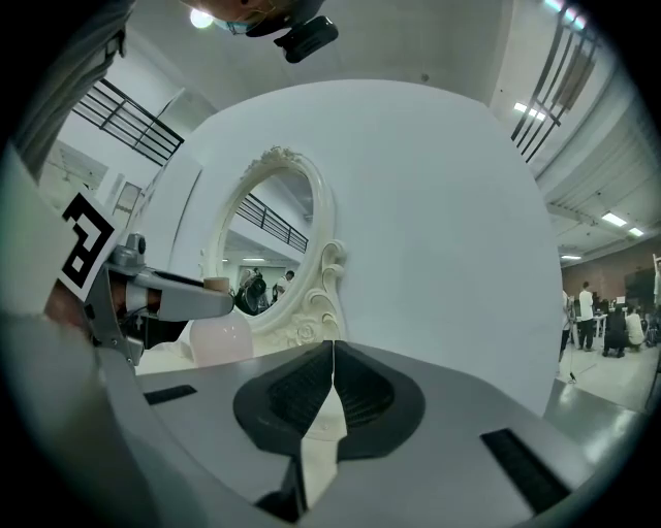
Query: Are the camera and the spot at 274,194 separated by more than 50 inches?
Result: No
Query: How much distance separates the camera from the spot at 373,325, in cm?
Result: 35.3 centimetres
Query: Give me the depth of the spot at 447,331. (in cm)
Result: 29.5 centimetres
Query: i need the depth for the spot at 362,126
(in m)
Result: 0.491 metres
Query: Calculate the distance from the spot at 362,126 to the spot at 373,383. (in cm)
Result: 74.6 centimetres
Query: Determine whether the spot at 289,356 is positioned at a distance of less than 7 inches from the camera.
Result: Yes
